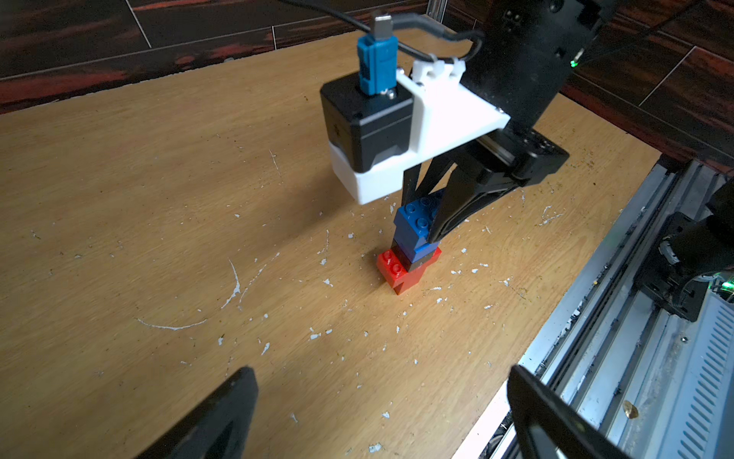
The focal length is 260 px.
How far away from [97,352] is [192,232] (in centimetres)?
13.4

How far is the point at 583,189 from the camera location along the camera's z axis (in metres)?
0.447

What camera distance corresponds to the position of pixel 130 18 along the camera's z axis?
0.401 meters

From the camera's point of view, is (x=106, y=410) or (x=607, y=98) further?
(x=607, y=98)

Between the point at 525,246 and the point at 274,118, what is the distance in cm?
44.4

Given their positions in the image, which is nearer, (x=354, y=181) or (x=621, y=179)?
(x=354, y=181)

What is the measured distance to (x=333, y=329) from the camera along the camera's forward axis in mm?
276

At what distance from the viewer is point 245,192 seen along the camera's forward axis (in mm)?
356

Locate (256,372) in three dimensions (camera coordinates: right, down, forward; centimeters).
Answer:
(-11.4, 12.7, 24.8)

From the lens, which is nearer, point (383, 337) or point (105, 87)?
point (383, 337)

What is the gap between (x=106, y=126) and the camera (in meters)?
0.389

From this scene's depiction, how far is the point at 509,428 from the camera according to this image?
9.96 inches

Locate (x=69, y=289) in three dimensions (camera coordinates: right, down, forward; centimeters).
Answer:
(-31.6, 5.6, 26.6)

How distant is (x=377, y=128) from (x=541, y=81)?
0.098 metres

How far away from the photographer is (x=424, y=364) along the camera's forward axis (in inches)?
10.65

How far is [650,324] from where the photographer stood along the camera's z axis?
1.070 feet

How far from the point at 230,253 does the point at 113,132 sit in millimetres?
285
